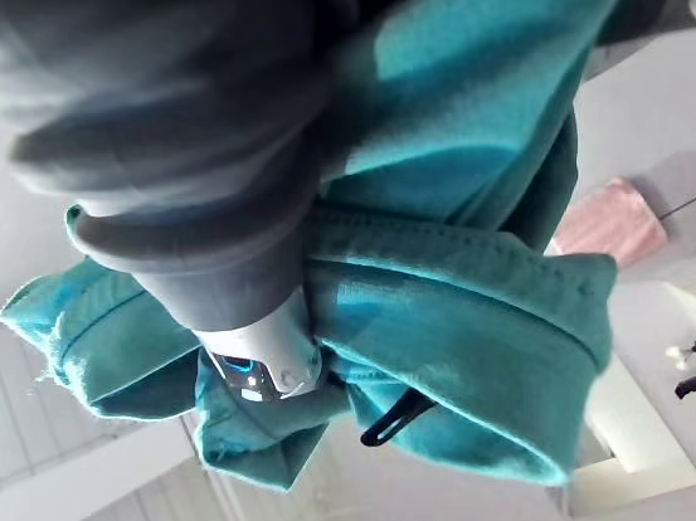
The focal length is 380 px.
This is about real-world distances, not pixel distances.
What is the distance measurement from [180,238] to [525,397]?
0.084m

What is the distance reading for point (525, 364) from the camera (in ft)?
0.300

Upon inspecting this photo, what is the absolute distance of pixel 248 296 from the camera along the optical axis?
0.286 feet

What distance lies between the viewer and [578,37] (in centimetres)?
6.5

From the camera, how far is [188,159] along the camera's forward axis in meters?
0.059

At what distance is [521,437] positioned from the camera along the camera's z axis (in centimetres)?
9.0

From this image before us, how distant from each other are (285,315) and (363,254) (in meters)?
0.025

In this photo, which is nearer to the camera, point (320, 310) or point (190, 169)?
point (190, 169)

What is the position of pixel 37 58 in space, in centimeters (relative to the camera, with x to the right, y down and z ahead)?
(-3.8, -2.5, 4.5)

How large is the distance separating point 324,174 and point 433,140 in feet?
0.078

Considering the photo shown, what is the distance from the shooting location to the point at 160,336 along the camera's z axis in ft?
0.403

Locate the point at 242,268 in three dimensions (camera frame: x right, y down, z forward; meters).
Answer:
(-0.023, 0.002, 0.082)

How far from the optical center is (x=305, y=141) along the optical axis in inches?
3.11

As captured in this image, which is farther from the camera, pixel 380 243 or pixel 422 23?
pixel 380 243

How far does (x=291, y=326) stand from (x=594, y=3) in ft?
0.279

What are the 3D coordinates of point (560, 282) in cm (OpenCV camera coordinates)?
(4.7, 0.5, 8.8)

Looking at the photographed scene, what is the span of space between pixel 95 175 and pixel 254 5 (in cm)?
3.6

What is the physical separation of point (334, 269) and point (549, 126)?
0.188 ft

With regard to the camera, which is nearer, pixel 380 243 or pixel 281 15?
pixel 281 15

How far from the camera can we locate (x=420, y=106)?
0.247ft

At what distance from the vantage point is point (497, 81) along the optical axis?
6.9cm
